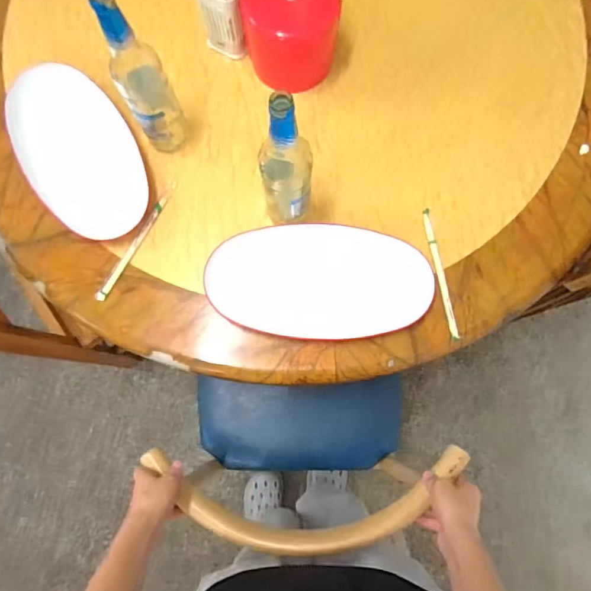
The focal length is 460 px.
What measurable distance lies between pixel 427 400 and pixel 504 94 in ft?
3.018

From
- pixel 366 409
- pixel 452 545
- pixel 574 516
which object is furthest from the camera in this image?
pixel 574 516

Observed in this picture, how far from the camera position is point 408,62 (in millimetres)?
817

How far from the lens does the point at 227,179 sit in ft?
2.530

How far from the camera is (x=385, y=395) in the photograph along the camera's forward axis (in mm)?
1060

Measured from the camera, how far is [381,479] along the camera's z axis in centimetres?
138.0

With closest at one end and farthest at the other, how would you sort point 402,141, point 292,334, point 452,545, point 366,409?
point 452,545 < point 292,334 < point 402,141 < point 366,409

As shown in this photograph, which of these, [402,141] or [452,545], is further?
[402,141]

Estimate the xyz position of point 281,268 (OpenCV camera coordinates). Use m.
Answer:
(-0.022, -0.043, 0.726)

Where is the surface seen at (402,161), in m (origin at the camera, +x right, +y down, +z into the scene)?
(0.182, -0.228, 0.783)

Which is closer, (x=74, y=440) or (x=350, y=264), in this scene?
(x=350, y=264)

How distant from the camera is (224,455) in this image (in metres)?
1.005

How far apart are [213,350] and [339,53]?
0.570m

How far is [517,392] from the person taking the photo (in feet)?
4.749

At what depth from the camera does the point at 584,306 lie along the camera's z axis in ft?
4.873

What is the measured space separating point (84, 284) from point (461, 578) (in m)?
0.663

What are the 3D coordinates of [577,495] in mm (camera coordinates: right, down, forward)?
(844, 601, 1373)

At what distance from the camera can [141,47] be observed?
61.1cm

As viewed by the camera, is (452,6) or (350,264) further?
(452,6)

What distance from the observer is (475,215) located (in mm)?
764

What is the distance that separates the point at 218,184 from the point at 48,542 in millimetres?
1274

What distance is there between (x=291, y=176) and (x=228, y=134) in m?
0.190

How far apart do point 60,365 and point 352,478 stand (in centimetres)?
97.9
